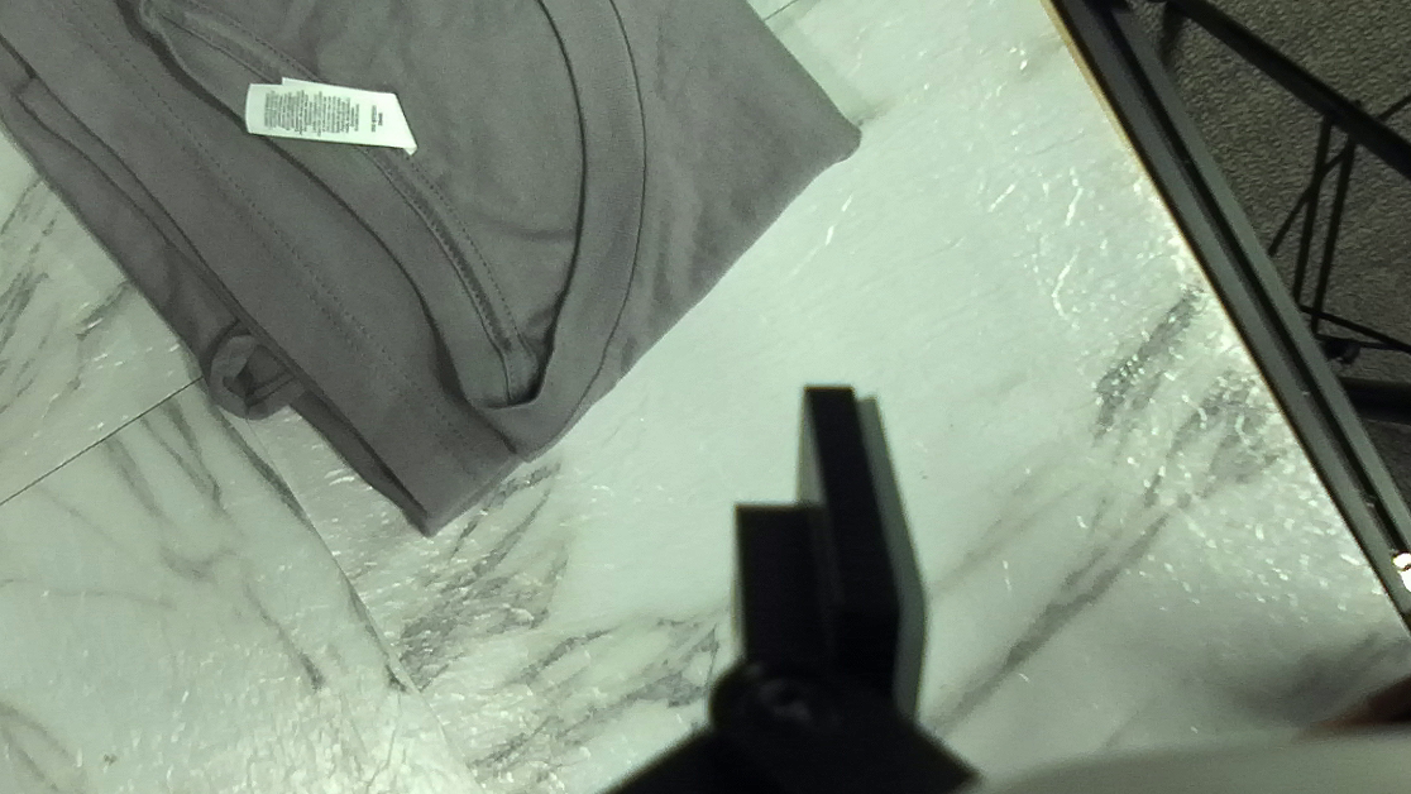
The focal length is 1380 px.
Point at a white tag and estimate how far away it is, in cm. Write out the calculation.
Pixel: (296, 109)
Edge pixels: (246, 103), (406, 121)
Span in pixels = sqrt((406 - 246)^2 + (121 - 103)^2) = 161 px
True span ≈ 5.3 cm
Distance = focal length * true span / span in pixels = 1380 * 5.3 / 161 = 45.4 cm
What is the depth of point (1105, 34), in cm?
47.5
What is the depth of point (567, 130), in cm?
45.2
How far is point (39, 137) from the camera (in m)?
0.47
